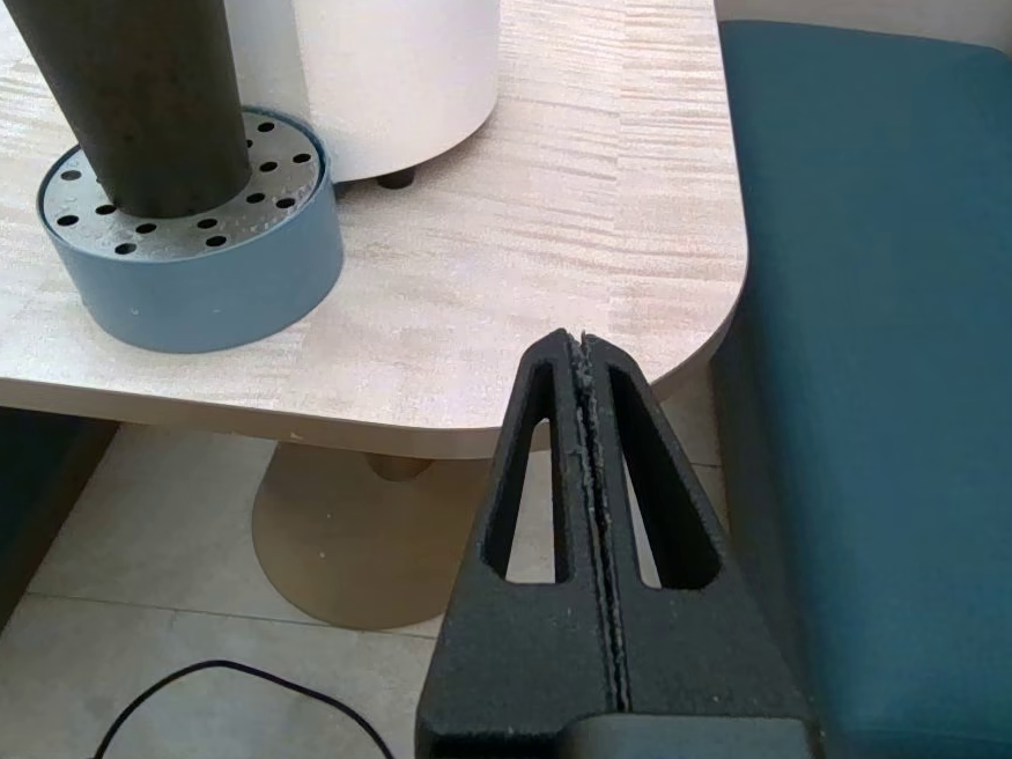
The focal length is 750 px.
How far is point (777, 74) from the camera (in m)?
1.159
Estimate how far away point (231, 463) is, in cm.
119.1
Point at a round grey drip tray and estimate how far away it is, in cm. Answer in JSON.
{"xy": [197, 282], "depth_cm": 29.6}
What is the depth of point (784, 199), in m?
0.940
